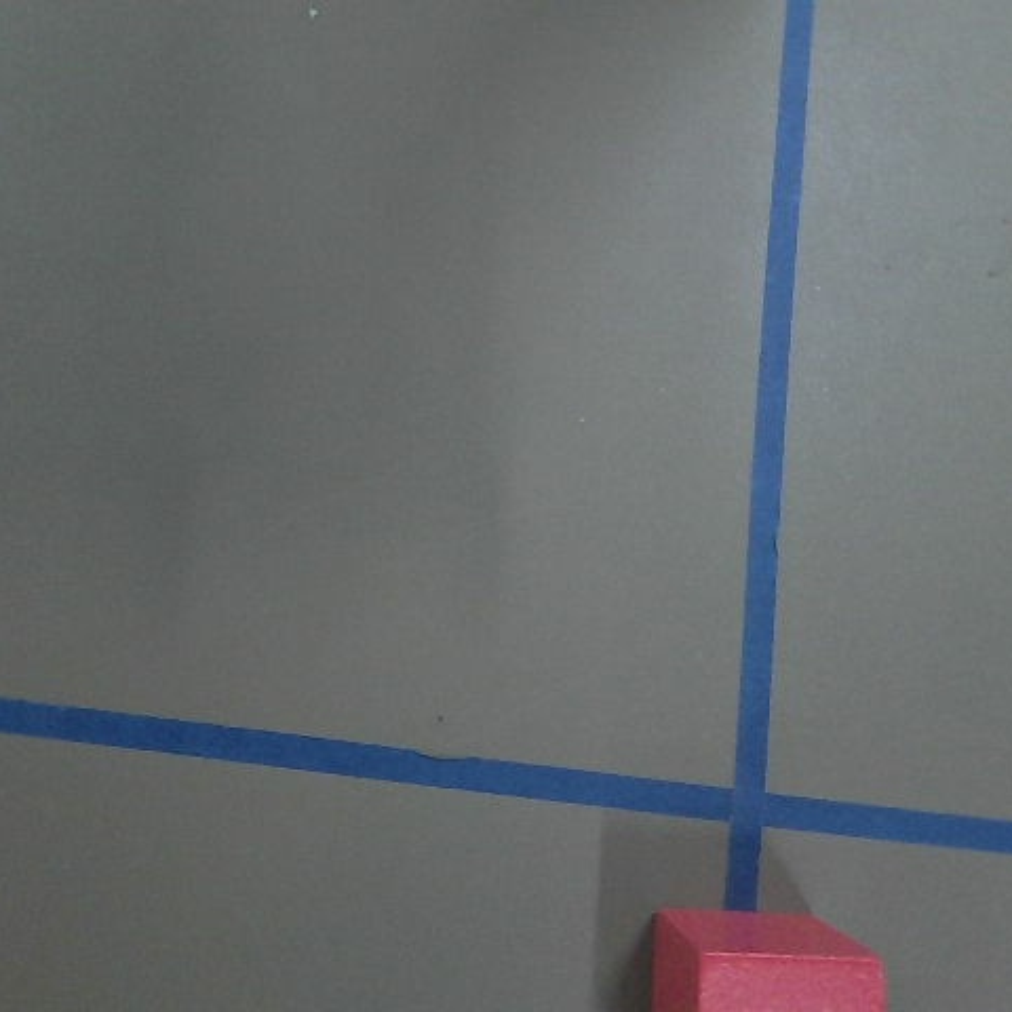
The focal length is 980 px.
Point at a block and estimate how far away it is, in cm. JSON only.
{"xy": [724, 960], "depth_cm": 24.7}
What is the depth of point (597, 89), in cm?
33.9
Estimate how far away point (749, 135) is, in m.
0.34
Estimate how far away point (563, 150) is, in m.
0.33
